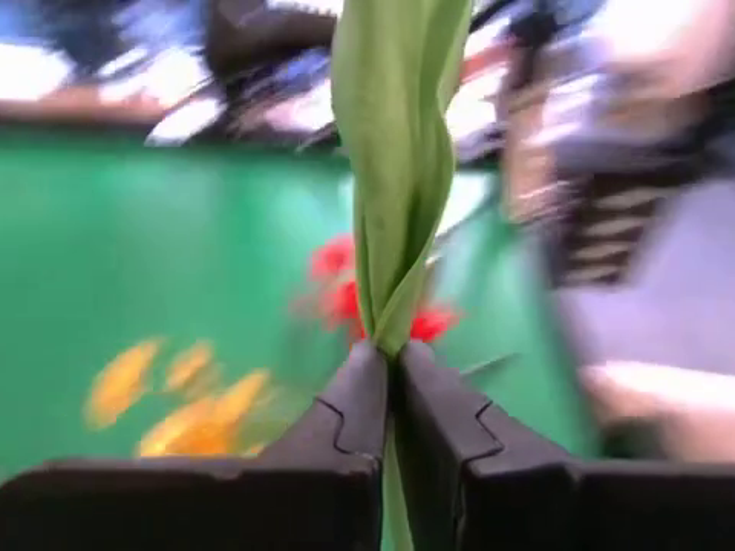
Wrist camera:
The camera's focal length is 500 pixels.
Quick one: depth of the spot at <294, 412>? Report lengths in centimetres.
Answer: The spot at <294, 412> sits about 36.4 cm away.
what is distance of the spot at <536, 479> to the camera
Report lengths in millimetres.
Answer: The depth is 43 mm.
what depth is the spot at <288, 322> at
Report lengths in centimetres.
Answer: Somewhere near 43.3 cm.
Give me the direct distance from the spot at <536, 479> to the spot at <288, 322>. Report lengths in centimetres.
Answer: They're about 40.0 cm apart.
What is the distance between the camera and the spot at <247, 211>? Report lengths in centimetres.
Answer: Somewhere near 55.7 cm.
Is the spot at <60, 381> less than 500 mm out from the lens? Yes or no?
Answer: Yes.
